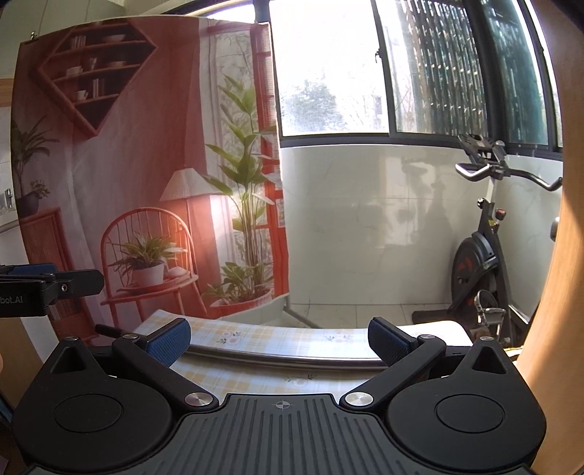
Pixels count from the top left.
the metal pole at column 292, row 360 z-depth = 557 mm
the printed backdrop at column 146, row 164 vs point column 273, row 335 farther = The printed backdrop at column 146, row 164
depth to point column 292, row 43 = 1321 mm
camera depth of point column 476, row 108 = 1264 mm
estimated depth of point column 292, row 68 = 1389 mm
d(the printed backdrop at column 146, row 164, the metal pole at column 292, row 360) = 915 mm
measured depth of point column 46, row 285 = 130 mm
